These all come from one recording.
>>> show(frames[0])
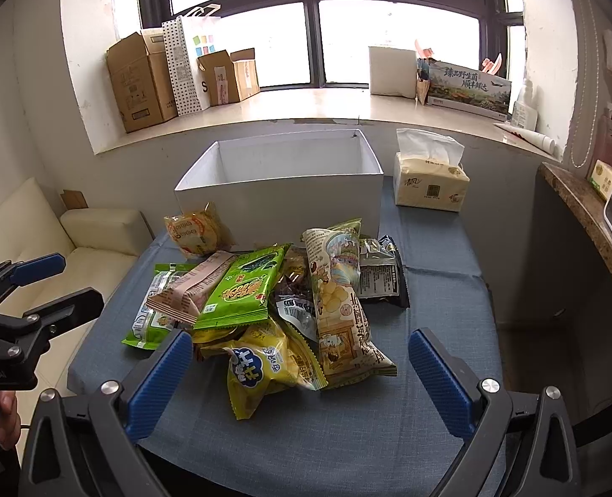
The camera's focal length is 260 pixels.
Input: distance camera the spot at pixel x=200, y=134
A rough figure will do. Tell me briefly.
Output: Looks like 58 centimetres.
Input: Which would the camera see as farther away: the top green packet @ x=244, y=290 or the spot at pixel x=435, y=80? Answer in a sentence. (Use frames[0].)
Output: The spot at pixel x=435, y=80 is the farther one.
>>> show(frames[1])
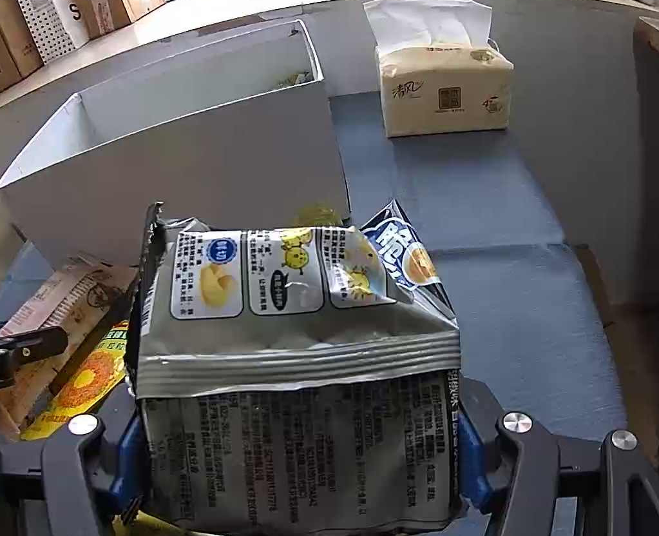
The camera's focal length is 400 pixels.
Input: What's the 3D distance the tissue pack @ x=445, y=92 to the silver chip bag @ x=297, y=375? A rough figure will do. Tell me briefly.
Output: About 34 centimetres.
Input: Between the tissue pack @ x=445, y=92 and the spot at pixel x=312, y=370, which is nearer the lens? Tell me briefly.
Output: Should be the spot at pixel x=312, y=370.
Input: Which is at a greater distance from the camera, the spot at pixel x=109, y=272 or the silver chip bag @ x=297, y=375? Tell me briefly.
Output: Looks like the spot at pixel x=109, y=272.
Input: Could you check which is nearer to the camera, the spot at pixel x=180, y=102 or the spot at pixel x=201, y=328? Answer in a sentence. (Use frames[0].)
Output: It looks like the spot at pixel x=201, y=328 is nearer.
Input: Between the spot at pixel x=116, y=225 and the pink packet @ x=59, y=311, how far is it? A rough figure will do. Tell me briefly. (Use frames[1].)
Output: approx 9 centimetres
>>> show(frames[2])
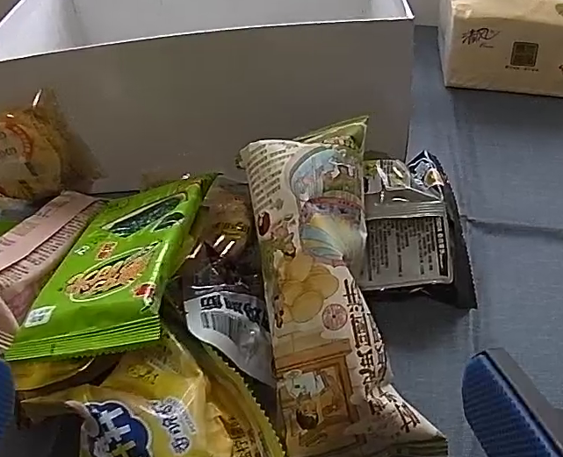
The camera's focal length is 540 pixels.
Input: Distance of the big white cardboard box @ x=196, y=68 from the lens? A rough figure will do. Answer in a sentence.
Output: That's 31 centimetres.
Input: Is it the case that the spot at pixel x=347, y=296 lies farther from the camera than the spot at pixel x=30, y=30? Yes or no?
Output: No
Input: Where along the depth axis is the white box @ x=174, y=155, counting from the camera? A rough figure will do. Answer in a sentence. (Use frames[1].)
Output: The depth is 25 centimetres.
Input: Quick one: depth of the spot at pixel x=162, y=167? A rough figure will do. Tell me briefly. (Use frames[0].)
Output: Maybe 67 centimetres.
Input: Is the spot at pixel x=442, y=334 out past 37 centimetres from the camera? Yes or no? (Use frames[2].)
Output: No
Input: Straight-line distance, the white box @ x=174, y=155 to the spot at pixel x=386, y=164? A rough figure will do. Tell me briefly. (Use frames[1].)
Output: About 20 centimetres, straight-line.
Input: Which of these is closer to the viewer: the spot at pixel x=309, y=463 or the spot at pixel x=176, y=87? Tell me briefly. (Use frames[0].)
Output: The spot at pixel x=309, y=463, by the look of it.
